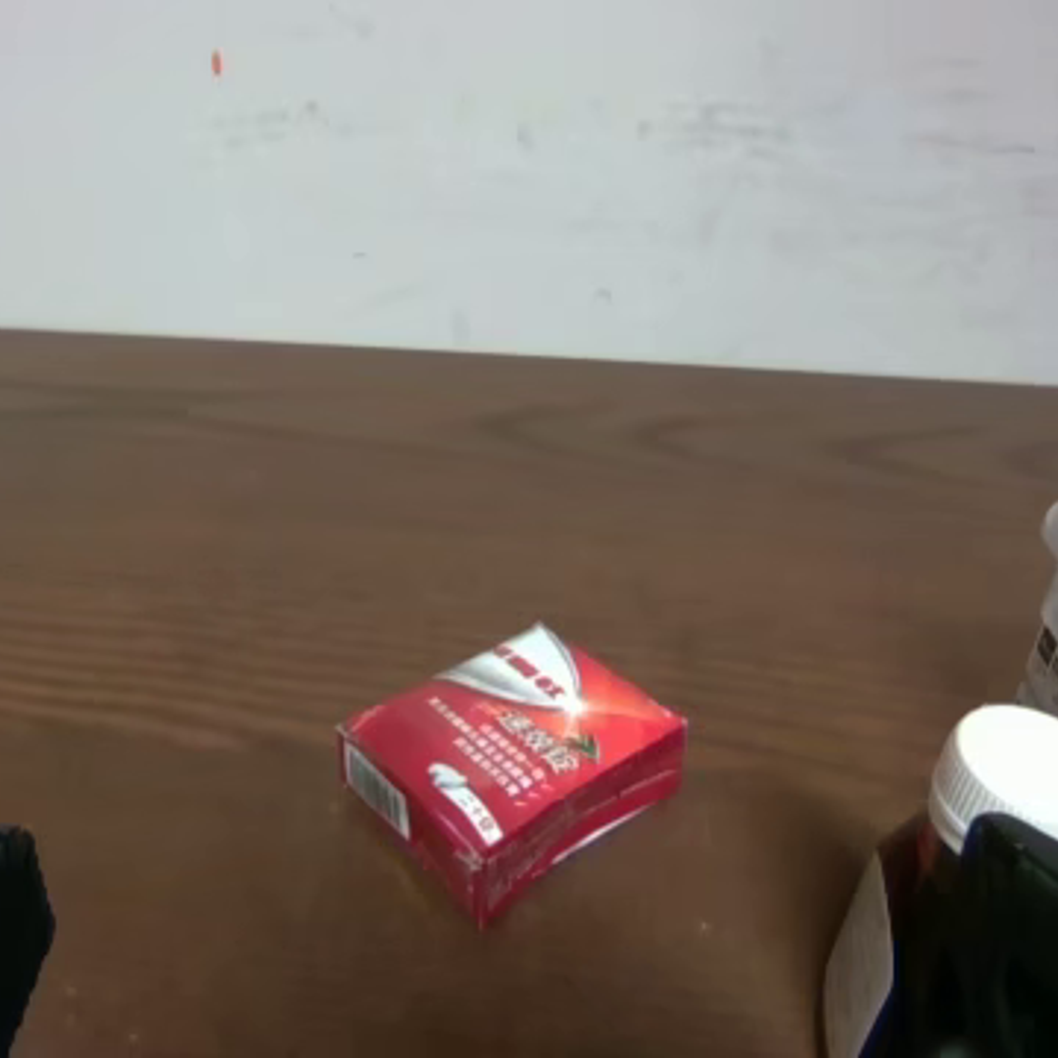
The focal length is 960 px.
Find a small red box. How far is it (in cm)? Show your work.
Pixel: (512, 759)
Opposite edges: (397, 835), (622, 679)
Size in the image = √((622 − 397)² + (835 − 679)²) = 274 px
True size ≈ 8.6 cm
Distance from the camera = focal length × true size / size in the image = 960 × 8.6 / 274 = 30.1 cm
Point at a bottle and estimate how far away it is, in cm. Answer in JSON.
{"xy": [1021, 765], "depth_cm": 18.3}
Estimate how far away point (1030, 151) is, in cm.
53.9
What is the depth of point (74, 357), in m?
0.61
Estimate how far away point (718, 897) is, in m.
0.28
